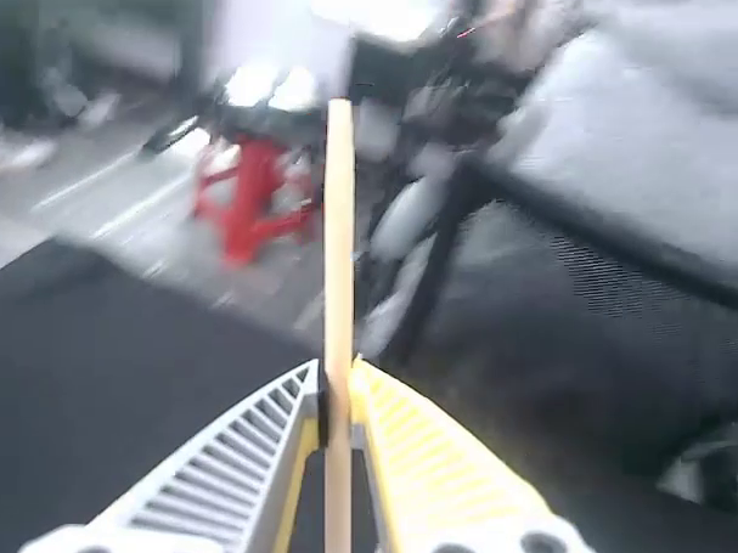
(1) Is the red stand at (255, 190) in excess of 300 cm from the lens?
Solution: no
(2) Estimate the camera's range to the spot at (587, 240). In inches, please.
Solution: 18.0 in
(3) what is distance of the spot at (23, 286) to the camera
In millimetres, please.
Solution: 564 mm
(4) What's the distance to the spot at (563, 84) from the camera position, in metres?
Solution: 0.738 m
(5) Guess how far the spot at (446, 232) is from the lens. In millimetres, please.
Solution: 560 mm
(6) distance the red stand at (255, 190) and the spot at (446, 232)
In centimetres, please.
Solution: 112.3 cm
